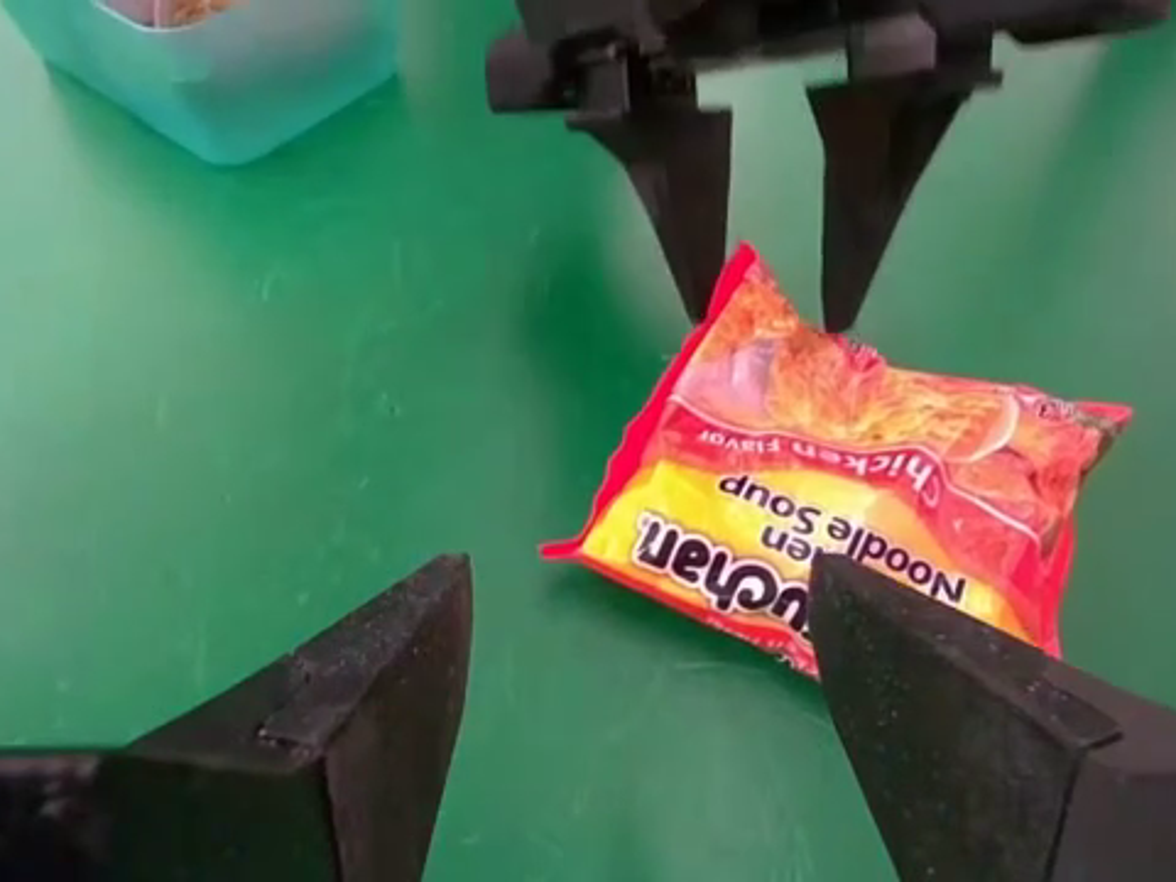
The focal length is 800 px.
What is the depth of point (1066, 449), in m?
0.221
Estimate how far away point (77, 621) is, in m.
0.233
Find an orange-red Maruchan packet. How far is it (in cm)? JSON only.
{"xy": [804, 452], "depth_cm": 22.1}
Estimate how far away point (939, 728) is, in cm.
7.5
